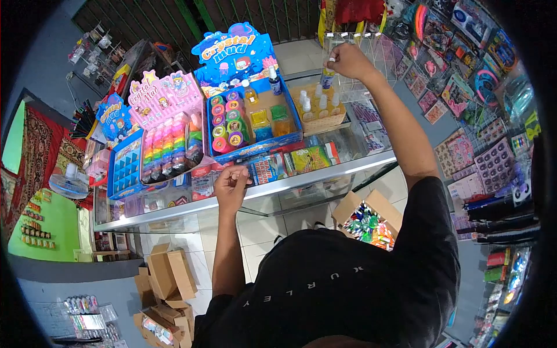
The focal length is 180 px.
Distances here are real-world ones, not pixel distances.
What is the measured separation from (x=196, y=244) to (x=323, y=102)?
162.7 centimetres

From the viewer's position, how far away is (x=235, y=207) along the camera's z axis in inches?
16.44

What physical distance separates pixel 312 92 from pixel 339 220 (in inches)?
24.95

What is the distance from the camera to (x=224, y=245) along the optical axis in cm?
41.6

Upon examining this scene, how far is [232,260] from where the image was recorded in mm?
413

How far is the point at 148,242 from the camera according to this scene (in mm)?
1608

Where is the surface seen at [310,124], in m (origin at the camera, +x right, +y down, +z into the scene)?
(0.100, -0.138, 0.453)

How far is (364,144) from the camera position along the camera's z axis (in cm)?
62.5

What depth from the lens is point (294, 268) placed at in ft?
1.841

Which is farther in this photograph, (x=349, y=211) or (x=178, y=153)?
(x=349, y=211)

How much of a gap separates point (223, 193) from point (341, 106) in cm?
38.5

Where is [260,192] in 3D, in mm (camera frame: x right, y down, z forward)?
(-33, 40, 477)

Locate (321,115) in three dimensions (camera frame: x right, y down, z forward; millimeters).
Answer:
(133, -167, 452)

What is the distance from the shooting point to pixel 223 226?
0.425 metres

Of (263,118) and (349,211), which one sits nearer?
(263,118)

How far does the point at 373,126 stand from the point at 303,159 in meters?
0.311

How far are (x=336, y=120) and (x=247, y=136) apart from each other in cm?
24.9

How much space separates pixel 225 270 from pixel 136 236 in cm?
195.6

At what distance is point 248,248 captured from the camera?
145.2 centimetres

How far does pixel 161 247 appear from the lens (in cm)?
135.4
